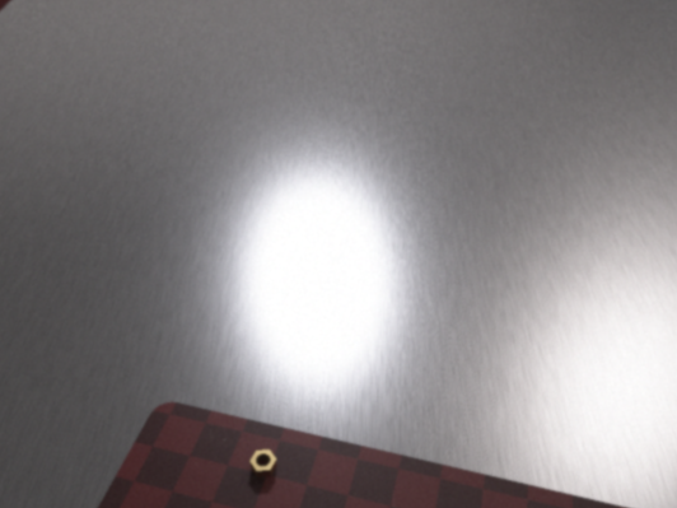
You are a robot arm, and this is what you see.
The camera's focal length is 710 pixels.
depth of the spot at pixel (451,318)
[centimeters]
Approximately 49.9 centimeters.
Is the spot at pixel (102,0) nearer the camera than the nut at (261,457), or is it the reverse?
Pretty sure it's the nut at (261,457).
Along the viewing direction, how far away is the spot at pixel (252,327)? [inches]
Roughly 19.3 inches from the viewpoint.
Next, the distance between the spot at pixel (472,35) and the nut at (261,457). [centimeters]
Roughly 62.8 centimeters in a straight line.
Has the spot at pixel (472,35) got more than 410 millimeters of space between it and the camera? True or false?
True
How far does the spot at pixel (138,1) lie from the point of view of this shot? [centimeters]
Roughly 95.0 centimeters.
